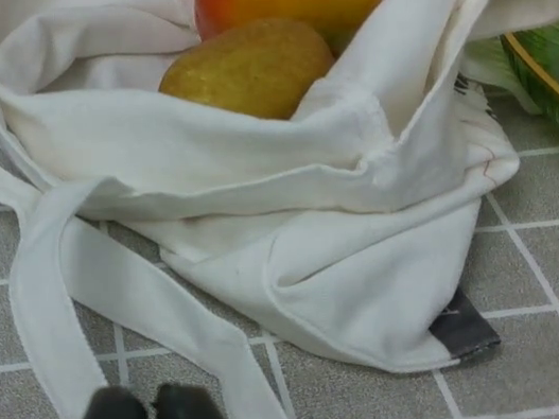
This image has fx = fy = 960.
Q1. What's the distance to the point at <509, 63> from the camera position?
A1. About 14.6 inches.

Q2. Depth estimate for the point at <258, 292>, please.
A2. About 11.4 inches.

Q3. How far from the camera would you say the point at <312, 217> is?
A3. About 11.8 inches.

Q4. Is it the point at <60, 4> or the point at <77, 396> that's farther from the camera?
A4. The point at <60, 4>.

